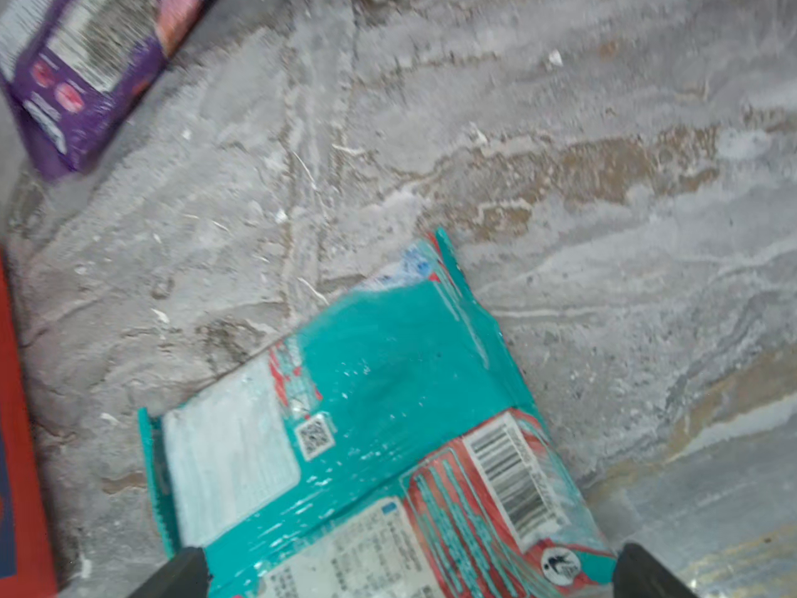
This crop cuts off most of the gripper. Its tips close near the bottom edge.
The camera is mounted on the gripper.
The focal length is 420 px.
Tell me the gap between the fingertips and the purple packet at (x=93, y=24).
~0.314 m.
How far are the pincers' tips from the green packet at (x=360, y=473)?
~0.054 m.
